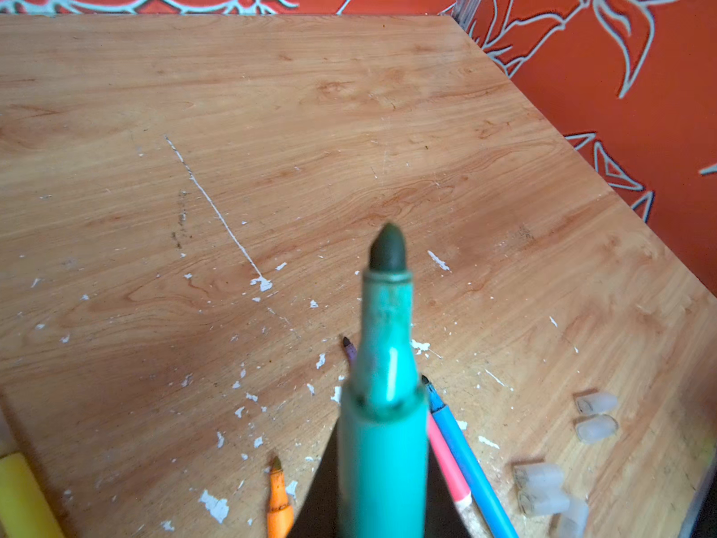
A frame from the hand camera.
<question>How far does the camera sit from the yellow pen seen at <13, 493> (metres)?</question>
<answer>0.169</answer>
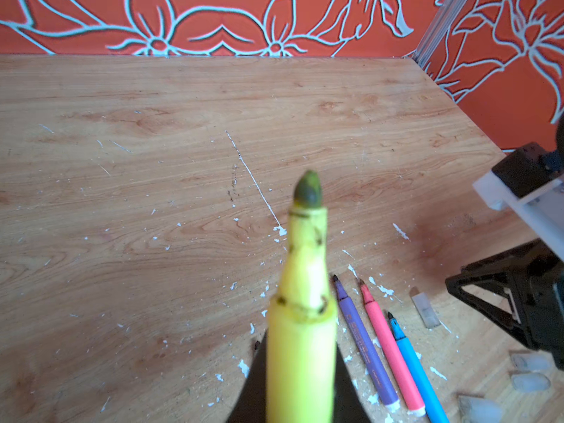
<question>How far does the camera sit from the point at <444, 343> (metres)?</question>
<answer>0.268</answer>
